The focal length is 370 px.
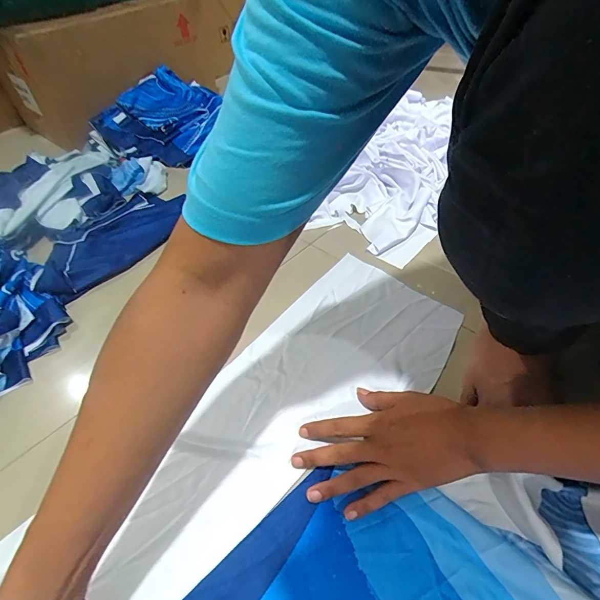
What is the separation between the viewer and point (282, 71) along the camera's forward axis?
0.195 metres

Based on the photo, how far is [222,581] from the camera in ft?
1.131

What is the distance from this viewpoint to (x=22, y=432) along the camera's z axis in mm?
461

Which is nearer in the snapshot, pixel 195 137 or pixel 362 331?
pixel 362 331

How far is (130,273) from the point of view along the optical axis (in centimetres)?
65.0

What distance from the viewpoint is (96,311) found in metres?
0.599

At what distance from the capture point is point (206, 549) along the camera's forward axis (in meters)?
0.363

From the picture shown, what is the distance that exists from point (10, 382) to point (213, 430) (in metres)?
0.300

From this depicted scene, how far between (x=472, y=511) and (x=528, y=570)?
0.059 m

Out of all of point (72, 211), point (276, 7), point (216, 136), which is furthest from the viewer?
point (72, 211)

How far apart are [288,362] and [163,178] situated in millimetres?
574

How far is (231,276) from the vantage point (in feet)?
0.890

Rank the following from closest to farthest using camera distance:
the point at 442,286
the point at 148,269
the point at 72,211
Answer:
the point at 442,286 → the point at 148,269 → the point at 72,211

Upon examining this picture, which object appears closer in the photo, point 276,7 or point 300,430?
point 276,7

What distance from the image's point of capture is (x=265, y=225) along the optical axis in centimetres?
24.7

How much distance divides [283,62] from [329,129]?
0.147 ft

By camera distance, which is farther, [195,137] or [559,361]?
[195,137]

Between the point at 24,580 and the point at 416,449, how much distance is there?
12.71 inches

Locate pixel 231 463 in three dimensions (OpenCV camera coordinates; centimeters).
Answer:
(-7.7, 18.3, 41.5)

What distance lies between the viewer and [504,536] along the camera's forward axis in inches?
13.79

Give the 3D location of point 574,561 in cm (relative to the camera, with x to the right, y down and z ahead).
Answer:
(25.0, 23.8, 33.8)

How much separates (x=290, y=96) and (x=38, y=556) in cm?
32.8

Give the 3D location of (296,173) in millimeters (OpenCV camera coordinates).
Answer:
(-2, -78, 229)
